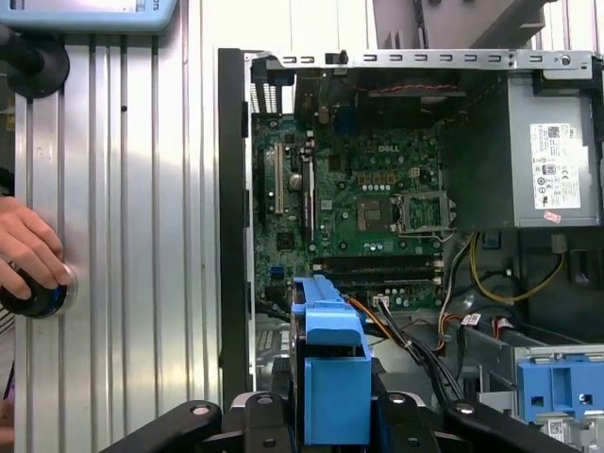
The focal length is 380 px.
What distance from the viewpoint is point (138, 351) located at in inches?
18.53

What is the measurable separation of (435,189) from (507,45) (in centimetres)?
22.3

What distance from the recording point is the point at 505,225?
0.346 m

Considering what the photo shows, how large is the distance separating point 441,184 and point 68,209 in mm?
478

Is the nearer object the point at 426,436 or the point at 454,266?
the point at 426,436

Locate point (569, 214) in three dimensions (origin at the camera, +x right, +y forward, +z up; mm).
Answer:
(242, 333, 14)

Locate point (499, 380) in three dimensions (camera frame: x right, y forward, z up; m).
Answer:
(0.185, 0.342, -0.138)

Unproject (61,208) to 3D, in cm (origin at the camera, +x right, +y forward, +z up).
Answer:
(-30.6, 47.7, 2.9)

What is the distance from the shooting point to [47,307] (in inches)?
17.14

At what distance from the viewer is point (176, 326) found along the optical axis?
0.473 m

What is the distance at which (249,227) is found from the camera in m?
0.312

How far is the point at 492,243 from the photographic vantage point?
484 mm

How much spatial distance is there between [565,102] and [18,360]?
66.8cm

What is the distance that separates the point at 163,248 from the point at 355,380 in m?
0.411

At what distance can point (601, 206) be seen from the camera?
1.091 ft

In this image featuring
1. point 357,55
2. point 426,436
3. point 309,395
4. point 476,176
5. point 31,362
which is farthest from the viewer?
point 31,362

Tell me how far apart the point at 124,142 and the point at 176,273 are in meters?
0.184

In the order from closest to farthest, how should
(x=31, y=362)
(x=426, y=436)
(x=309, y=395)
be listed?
(x=426, y=436), (x=309, y=395), (x=31, y=362)

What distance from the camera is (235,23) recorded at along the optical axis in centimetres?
49.6

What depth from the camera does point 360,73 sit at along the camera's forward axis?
0.325m

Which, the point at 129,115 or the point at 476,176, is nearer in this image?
the point at 476,176

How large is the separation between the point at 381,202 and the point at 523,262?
20.0 cm

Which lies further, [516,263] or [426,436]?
[516,263]
